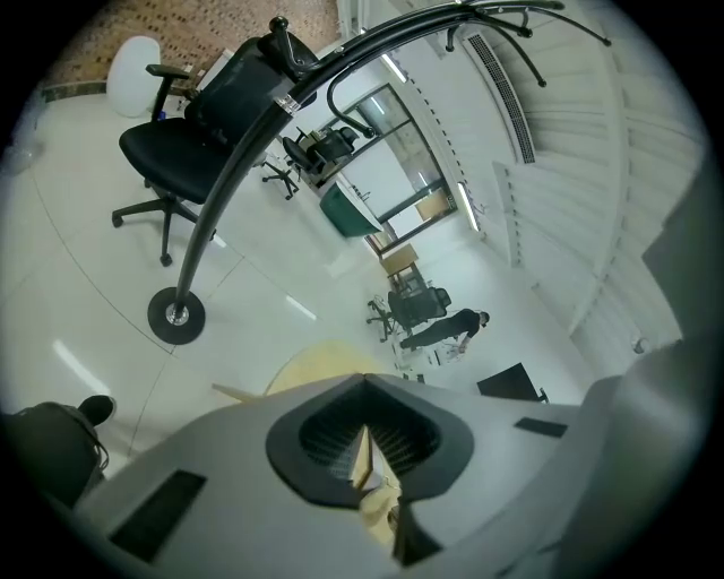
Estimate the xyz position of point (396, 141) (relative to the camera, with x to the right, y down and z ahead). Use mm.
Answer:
(1208, -5055, 4707)

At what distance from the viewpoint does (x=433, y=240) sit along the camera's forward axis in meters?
6.603

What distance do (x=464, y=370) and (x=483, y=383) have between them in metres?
1.096

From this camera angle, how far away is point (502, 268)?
4.685 m

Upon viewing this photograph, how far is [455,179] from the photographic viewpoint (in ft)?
16.781

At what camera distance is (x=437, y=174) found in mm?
5414

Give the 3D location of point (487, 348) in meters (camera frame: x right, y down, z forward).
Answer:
(3.262, 1.573, 3.689)

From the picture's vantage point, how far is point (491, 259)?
5155 mm

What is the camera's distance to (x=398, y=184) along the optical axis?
5710 mm

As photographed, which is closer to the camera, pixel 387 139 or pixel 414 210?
pixel 387 139

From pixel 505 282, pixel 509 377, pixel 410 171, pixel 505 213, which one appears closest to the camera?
pixel 509 377

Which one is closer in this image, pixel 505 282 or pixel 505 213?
pixel 505 213

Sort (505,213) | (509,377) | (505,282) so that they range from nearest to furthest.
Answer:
(509,377) < (505,213) < (505,282)

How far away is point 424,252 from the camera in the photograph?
6878 millimetres

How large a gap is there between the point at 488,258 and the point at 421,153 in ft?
14.708

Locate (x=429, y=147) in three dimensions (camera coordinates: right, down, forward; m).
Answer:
(2.409, -5.013, 4.761)

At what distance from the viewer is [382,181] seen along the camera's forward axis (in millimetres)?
5640

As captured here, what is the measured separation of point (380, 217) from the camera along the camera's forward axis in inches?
257.12

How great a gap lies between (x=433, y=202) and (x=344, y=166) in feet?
12.133

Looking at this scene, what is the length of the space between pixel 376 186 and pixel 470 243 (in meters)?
4.372

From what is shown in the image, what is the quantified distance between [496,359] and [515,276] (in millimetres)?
2737

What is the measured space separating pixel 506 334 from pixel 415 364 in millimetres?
2563

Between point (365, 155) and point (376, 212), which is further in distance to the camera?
point (376, 212)
